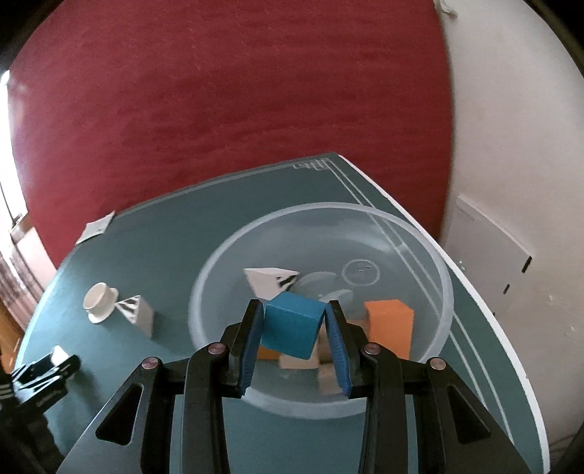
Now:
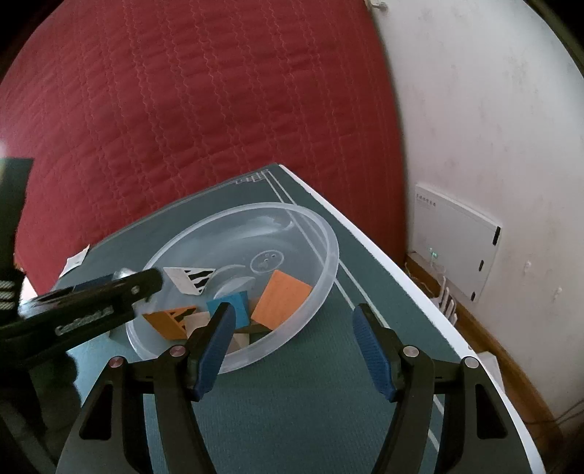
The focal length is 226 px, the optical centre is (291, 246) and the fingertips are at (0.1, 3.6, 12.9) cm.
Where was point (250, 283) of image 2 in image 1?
[347, 296]
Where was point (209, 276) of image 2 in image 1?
[293, 282]
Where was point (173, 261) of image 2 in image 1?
[248, 255]
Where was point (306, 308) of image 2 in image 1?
[438, 344]
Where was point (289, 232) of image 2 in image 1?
[382, 242]
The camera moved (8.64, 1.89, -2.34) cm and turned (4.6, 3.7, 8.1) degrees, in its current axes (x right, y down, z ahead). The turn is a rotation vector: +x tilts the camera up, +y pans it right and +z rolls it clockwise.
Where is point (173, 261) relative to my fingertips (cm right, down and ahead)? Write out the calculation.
Match in image 1: (248, 255)
Lens distortion: too large to triangulate
Estimated depth: about 25.5 cm
Right of the camera: about -14.8 cm
Down from the camera: about 1.9 cm
From the fingertips = (right, down, depth) - fingertips = (-14.8, 1.9, 25.5) - (0.1, 3.6, 12.9) = (-14.9, -1.7, 12.6) cm
Between the fingers? no
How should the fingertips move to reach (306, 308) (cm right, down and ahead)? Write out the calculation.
Match in image 1: (438, 344)
Lens distortion: too large to triangulate
Estimated depth: about 13.9 cm
Right of the camera = (x - centre x) * depth / focal length = (306 - 291) * 13.9 / 226 = 0.9 cm
Down from the camera = (y - centre y) * depth / focal length = (308 - 246) * 13.9 / 226 = 3.8 cm
From the fingertips = (right, down, depth) - fingertips = (0.9, 3.8, 13.9) - (0.1, 3.6, 12.9) = (0.8, 0.2, 1.0) cm
Between the fingers? maybe
